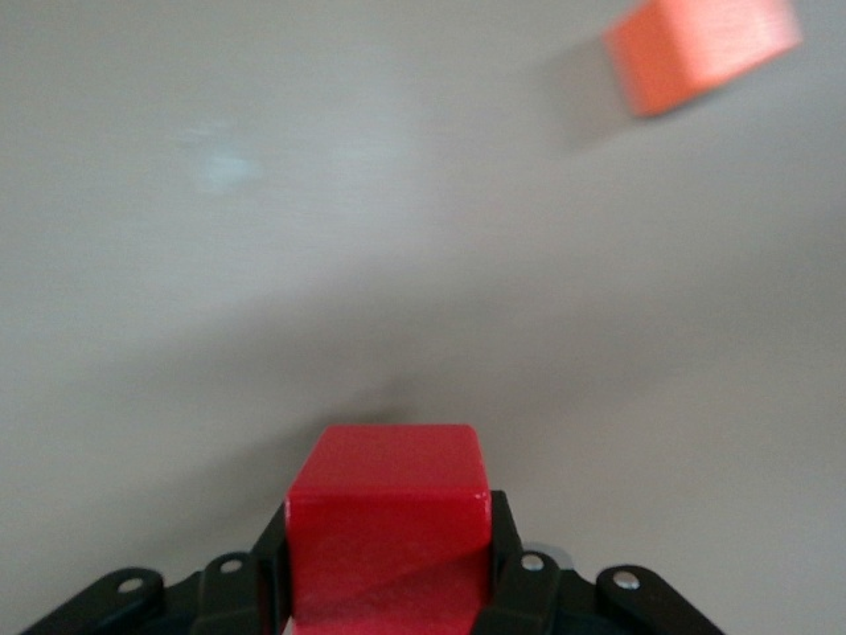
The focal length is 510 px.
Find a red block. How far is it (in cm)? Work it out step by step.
Pixel: (389, 502)
Edge pixels: (287, 529), (489, 529)
Size in pixels = 489 − 287 = 202 px
Actual size ≈ 5.0 cm
Distance = focal length × actual size ÷ size in pixels = 510 × 5.0 ÷ 202 = 12.6 cm
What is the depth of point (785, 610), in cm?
32.5
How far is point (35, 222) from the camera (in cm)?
22.4
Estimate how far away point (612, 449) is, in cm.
28.9
